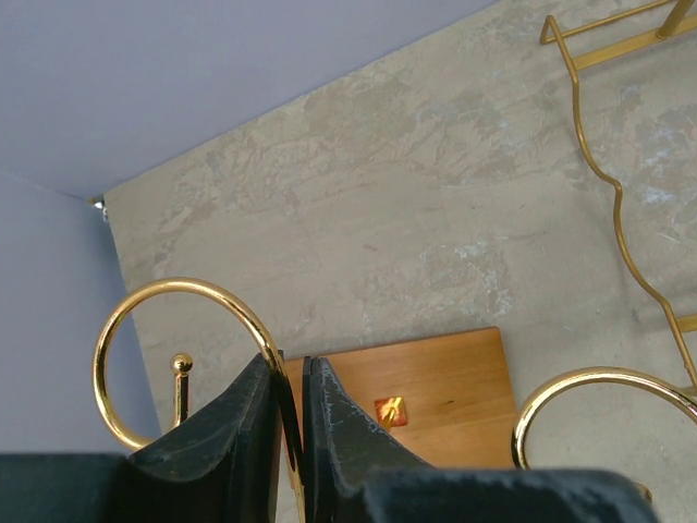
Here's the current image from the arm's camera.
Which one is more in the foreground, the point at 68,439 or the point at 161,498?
the point at 161,498
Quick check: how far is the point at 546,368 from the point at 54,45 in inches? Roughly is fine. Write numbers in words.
nineteen inches
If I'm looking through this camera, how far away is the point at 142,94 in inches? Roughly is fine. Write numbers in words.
sixteen inches
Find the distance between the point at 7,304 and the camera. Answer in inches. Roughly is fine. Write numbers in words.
fifteen inches
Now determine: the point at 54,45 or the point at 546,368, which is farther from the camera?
the point at 546,368
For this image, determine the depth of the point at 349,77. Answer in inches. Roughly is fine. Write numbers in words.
nineteen inches
